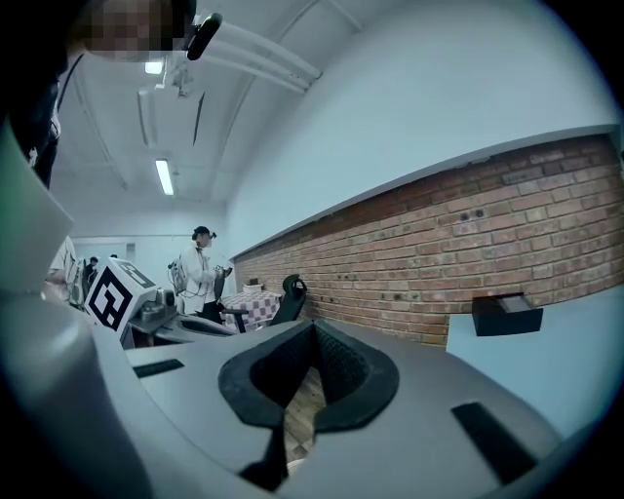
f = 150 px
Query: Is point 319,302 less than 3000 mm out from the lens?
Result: Yes.
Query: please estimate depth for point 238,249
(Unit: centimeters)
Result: 274.8 cm.
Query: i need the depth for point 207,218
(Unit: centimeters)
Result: 358.6 cm.
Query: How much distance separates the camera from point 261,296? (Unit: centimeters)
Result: 166.8 cm.
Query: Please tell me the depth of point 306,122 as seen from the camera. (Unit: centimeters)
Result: 107.0 cm.
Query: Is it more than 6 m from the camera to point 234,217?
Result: No.
